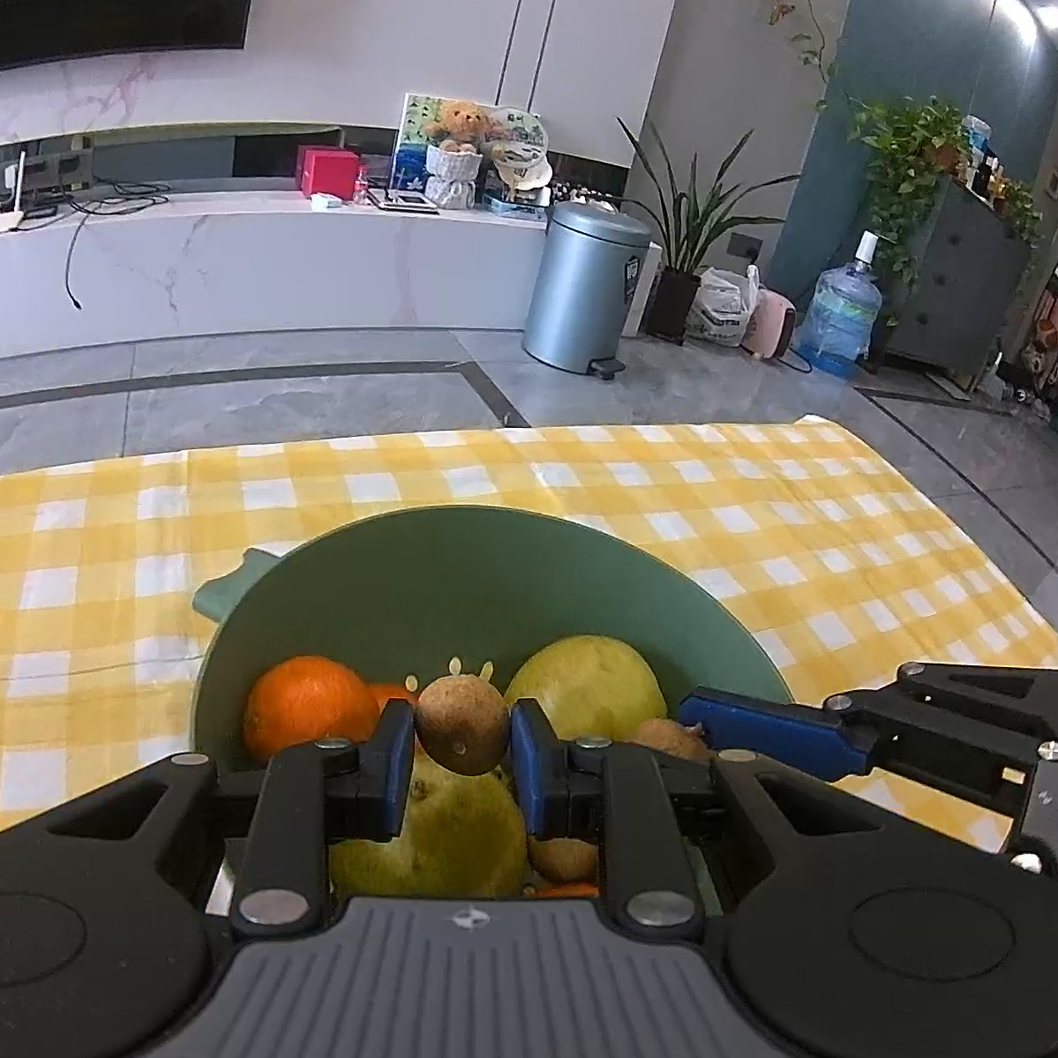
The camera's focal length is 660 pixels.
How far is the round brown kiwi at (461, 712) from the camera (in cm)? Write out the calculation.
Actual size: about 2.2 cm
Edge pixels: (461, 674), (461, 775)
Size in pixels = 775 - 674 = 101 px
Depth = focal length * actual size / size in pixels = 660 * 2.2 / 101 = 14.4 cm
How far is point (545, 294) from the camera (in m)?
1.522
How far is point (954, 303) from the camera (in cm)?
225.7
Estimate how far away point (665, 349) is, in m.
1.874
